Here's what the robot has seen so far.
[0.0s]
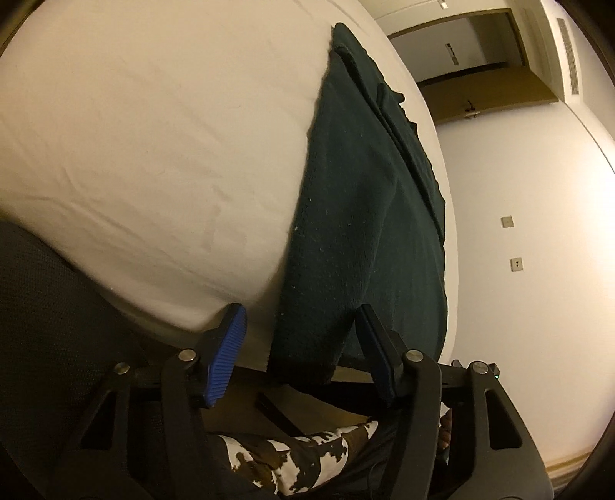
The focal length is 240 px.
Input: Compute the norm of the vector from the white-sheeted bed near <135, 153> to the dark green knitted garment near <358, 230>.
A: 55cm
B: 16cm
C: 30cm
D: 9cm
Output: B: 16cm
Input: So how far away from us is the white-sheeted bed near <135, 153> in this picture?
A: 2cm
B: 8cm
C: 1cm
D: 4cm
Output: B: 8cm
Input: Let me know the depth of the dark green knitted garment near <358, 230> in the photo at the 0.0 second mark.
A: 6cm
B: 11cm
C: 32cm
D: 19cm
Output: D: 19cm
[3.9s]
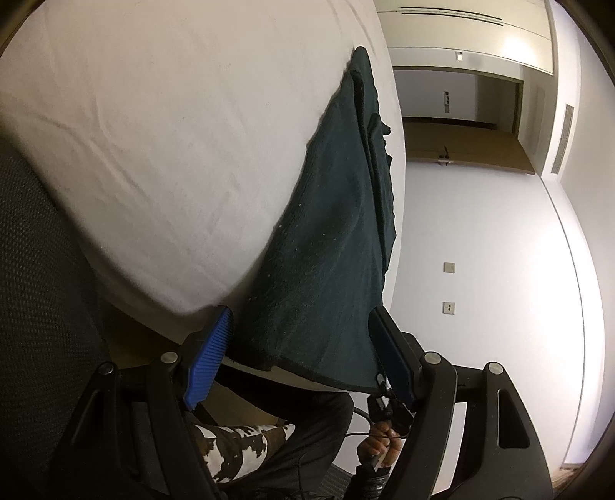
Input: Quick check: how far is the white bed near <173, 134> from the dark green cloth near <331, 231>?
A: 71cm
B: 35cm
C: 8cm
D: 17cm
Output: D: 17cm
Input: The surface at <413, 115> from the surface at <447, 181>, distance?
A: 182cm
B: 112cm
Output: A: 182cm
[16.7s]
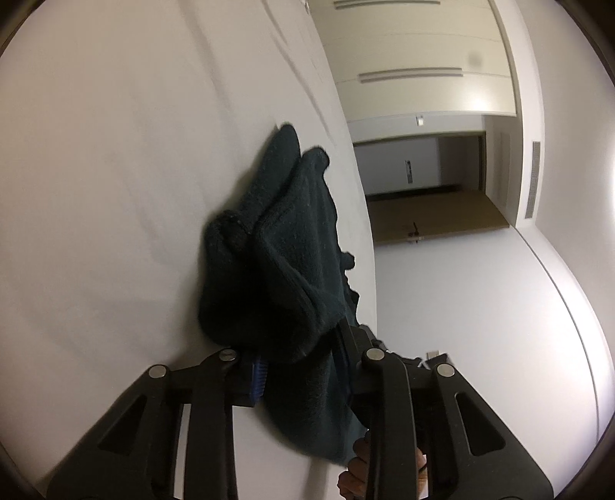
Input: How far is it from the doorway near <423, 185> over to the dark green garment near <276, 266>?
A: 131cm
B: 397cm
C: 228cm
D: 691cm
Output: B: 397cm
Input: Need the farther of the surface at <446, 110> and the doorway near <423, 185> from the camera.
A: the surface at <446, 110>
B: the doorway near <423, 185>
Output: B: the doorway near <423, 185>
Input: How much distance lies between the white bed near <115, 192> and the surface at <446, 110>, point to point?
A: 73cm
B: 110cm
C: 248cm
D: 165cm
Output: C: 248cm
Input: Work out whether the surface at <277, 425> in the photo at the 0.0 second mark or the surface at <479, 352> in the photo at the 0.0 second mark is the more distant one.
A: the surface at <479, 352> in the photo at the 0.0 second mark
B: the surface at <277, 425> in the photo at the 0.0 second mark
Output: A: the surface at <479, 352> in the photo at the 0.0 second mark
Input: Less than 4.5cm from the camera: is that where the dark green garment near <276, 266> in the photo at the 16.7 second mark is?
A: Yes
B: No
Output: B: No
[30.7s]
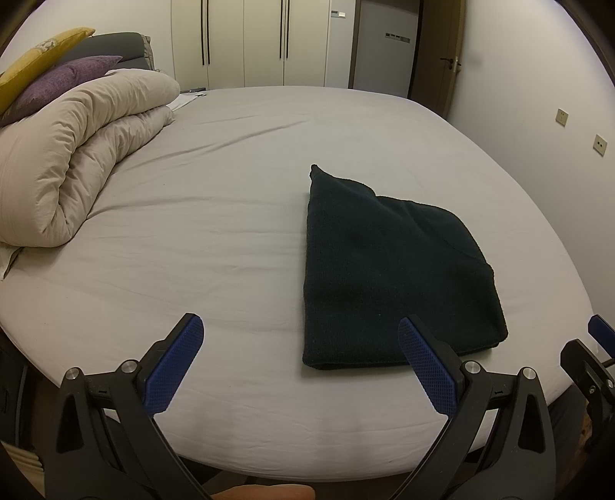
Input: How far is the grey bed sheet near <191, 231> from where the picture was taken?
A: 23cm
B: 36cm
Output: B: 36cm
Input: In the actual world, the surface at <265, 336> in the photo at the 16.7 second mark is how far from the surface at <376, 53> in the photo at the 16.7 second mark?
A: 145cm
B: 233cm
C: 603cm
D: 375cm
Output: B: 233cm
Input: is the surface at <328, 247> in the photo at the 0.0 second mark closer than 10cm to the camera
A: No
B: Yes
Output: A: No
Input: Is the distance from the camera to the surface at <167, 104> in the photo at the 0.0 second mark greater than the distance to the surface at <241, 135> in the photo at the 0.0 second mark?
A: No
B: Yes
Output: A: No
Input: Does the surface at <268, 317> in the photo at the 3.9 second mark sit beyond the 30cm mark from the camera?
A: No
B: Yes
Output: A: No
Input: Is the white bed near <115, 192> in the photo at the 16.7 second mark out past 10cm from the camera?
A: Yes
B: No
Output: B: No
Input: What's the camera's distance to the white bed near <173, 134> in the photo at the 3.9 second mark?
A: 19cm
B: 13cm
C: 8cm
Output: C: 8cm
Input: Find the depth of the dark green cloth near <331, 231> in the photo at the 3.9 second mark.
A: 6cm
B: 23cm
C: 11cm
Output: B: 23cm
